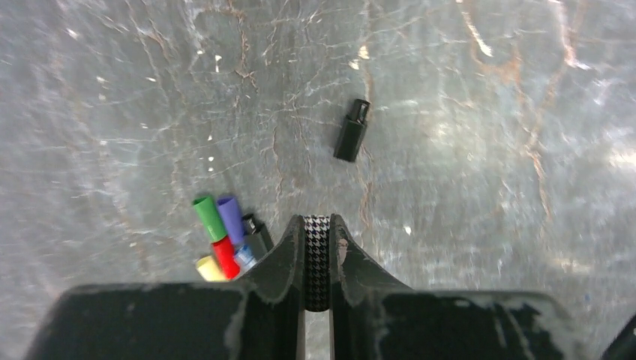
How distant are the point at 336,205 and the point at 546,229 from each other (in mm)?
128

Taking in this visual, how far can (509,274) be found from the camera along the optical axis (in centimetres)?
21.2

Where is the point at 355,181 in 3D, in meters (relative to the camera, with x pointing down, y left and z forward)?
(0.000, -0.019, 0.197)

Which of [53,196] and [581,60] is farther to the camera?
[53,196]

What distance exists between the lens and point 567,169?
0.178 metres

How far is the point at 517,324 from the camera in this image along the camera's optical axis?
0.032 meters

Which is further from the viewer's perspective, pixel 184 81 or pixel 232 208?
pixel 232 208

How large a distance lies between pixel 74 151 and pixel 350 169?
182mm

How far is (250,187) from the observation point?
0.680ft

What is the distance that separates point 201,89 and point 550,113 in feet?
0.622

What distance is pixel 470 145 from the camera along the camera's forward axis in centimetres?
17.9

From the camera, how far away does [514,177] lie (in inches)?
7.24

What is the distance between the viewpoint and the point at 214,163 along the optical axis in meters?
0.204

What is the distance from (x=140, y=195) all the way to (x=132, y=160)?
0.025 m

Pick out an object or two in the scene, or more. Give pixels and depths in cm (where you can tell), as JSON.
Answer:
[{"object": "short black-and-white houndstooth pen cap", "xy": [316, 259]}, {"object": "black cap", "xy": [352, 130], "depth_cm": 17.3}]

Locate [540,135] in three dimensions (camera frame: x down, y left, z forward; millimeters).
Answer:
(-25, -117, 172)

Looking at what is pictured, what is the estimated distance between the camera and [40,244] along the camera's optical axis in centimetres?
25.2

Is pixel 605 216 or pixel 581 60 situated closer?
pixel 581 60
